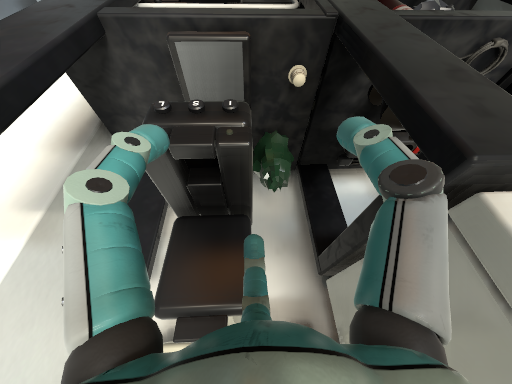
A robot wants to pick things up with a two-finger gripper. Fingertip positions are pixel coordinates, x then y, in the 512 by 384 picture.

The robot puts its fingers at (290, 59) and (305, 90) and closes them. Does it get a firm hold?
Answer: No

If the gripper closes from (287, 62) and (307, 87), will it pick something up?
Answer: No

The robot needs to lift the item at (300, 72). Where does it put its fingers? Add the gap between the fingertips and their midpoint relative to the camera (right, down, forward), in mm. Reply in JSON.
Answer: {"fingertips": [[288, 87], [309, 61]], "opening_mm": 59, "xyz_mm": [84, -233, 390]}

